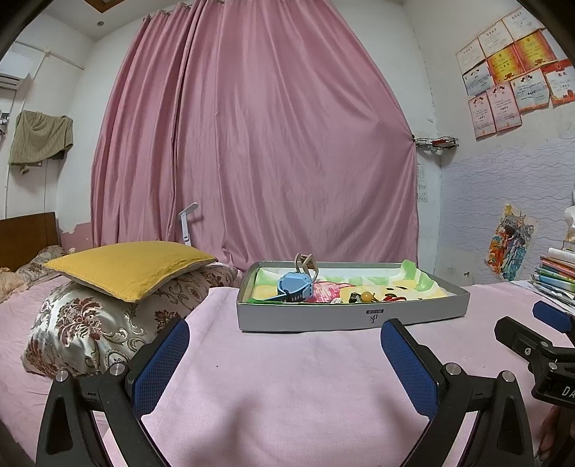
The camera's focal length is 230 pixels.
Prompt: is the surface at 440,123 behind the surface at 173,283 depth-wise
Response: Yes

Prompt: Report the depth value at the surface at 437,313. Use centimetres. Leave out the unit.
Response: 25.9

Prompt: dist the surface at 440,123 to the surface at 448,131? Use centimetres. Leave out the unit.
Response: 12.1

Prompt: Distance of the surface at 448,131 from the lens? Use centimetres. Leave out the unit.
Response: 122.2

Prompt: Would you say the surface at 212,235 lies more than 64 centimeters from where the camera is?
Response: Yes

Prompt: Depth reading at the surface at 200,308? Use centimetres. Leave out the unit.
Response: 30.2

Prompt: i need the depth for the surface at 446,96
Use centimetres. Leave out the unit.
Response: 114.0

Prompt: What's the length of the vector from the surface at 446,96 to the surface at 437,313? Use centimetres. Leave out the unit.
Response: 169.8

